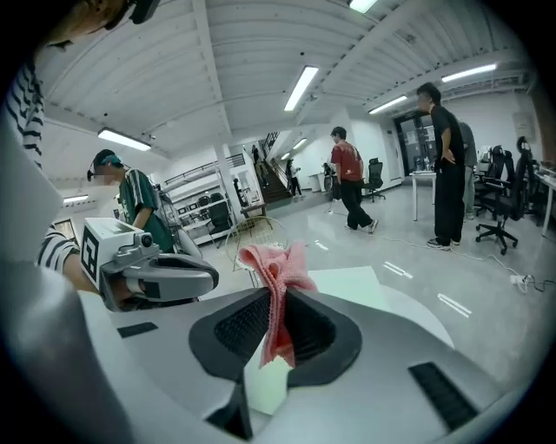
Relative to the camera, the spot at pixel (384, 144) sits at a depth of 3.24 metres.
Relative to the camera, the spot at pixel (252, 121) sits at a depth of 2.90 metres.
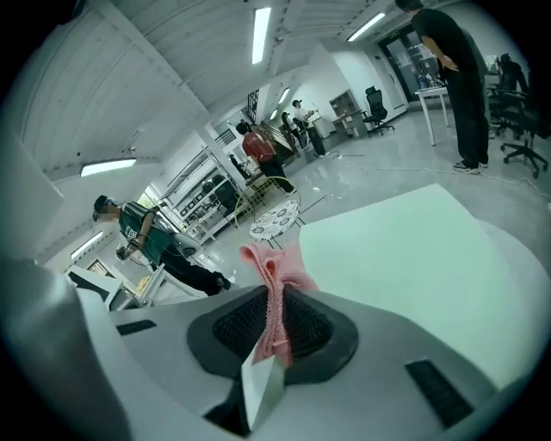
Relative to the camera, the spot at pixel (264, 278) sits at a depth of 0.10 metres.
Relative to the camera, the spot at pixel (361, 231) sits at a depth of 0.15 metres.
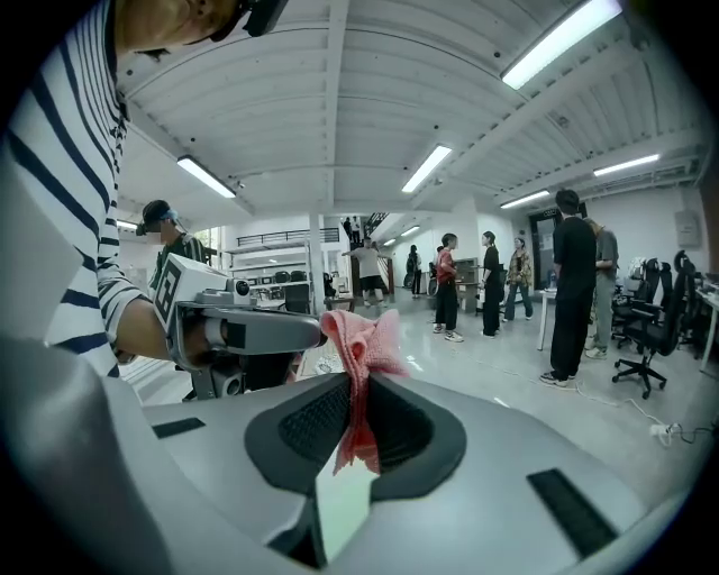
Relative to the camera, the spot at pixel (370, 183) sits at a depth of 2.97 metres.
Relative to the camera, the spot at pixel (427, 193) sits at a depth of 3.15 metres.
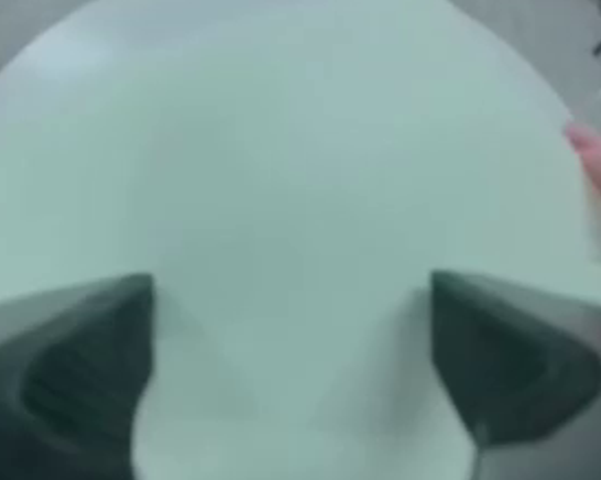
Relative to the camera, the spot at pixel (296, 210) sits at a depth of 0.13 metres.
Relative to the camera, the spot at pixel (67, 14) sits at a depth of 0.83 metres.
